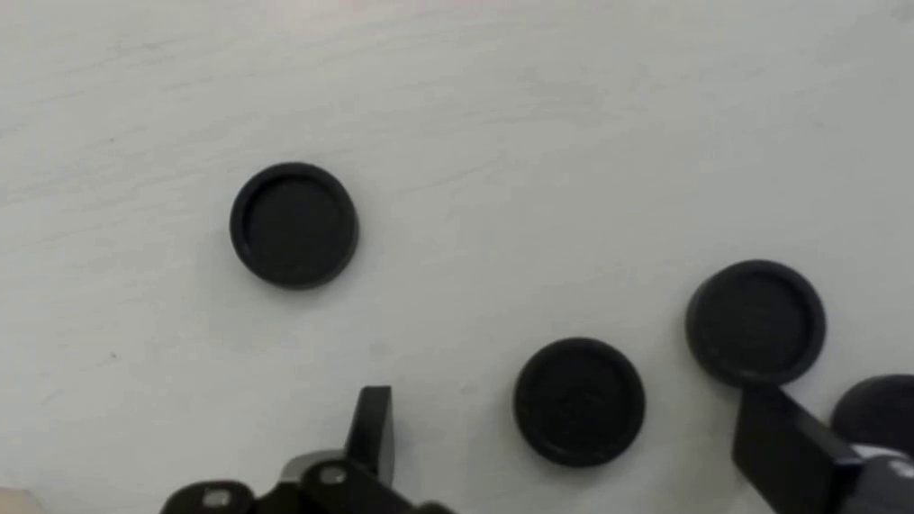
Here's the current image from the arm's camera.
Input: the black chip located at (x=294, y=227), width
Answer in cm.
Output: The black chip located at (x=294, y=227) has a width of 3.1 centimetres.
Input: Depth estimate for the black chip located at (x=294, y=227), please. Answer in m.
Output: The black chip located at (x=294, y=227) lies at roughly 0.163 metres from the camera.
